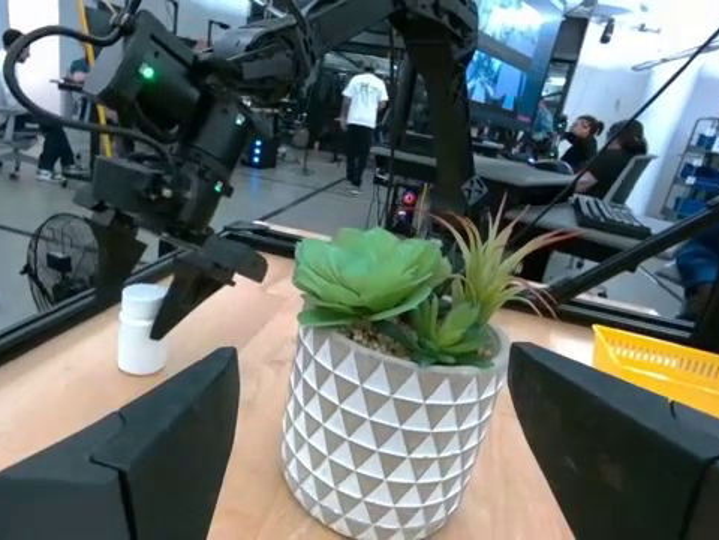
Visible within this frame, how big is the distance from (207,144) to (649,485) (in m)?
0.37

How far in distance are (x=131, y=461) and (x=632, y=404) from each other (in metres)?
0.07

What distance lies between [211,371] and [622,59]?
4777mm

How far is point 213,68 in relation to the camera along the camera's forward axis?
364mm

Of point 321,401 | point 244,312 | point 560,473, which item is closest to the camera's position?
point 560,473

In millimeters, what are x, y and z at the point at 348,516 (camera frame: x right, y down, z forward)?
(-7, 145, 283)

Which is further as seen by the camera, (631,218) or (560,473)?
(631,218)

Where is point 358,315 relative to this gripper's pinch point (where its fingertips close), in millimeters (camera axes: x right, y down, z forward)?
(-3, 6, 165)

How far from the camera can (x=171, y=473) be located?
0.07m

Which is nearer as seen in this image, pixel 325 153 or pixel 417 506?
pixel 417 506

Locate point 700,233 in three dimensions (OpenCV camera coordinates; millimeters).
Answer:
(456, -49, 680)

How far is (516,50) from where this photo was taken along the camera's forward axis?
1541mm

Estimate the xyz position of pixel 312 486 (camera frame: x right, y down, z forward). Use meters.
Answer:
(-0.029, 0.131, 0.290)

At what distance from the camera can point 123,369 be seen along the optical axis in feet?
1.31

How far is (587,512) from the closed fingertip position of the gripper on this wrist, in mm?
49

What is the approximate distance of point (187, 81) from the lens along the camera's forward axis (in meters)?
0.36

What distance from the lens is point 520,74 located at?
1.57 meters

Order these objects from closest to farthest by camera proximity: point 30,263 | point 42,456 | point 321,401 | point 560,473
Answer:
point 42,456 < point 560,473 < point 321,401 < point 30,263

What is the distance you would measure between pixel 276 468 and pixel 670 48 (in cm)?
478.3

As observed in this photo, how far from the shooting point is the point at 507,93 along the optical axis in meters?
1.54

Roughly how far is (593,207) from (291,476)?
1208 mm

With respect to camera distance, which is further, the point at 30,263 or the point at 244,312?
the point at 30,263

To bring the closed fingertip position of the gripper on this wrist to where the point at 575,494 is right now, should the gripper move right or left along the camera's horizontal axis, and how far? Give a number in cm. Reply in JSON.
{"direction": "right", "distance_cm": 3.5}

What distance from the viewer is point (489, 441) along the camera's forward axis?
1.344 feet

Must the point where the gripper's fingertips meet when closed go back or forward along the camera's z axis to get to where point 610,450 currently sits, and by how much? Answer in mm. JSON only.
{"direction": "back", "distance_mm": 34}

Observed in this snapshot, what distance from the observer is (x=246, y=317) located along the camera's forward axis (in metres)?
0.54

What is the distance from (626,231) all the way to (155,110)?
1.10 meters
